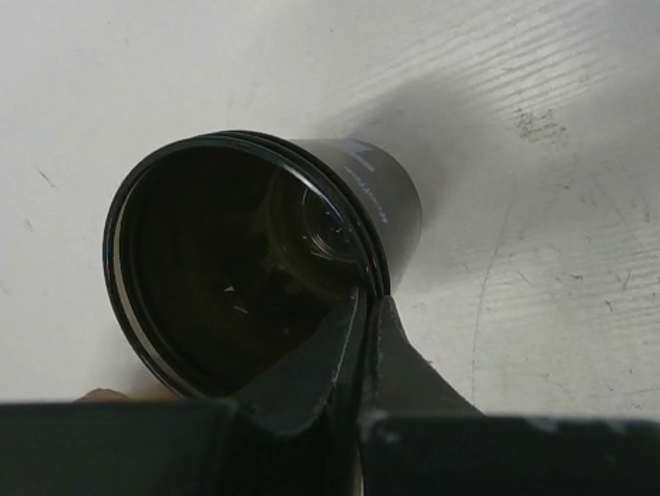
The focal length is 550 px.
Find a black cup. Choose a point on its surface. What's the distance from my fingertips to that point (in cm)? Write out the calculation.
Where the fingertips would meet: at (368, 304), depth ≈ 14.9 cm
Black cup: at (239, 235), depth ≈ 21.5 cm
Ahead = object depth − fingertip depth = 21.5 − 14.9 = 6.6 cm
Right of the fingertips ≈ -5.3 cm
Down from the fingertips ≈ -1.9 cm
Total distance = √(ahead² + right² + down²) = √(6.6² + (-5.3)² + (-1.9)²) = 8.7 cm
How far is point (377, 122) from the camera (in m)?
0.25
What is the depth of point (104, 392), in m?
0.32
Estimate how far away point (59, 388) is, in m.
0.41
